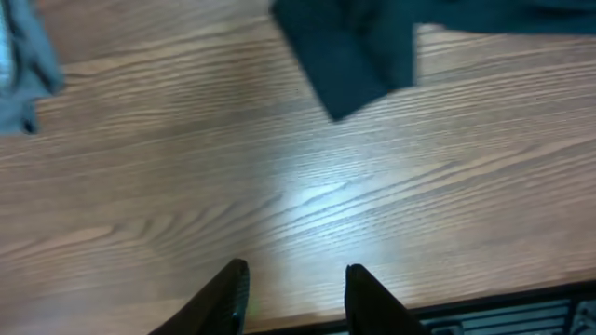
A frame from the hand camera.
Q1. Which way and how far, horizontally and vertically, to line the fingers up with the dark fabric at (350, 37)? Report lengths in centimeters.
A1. Right: 4.2 centimetres and up: 6.0 centimetres.

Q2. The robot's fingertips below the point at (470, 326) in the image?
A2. No.

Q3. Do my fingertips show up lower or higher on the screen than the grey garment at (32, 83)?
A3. Lower.

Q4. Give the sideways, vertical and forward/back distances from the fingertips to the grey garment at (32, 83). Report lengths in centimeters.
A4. Left: 21.1 centimetres, up: 2.8 centimetres and forward: 17.1 centimetres.

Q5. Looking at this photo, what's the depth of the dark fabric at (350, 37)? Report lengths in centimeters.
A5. 24.7 centimetres.

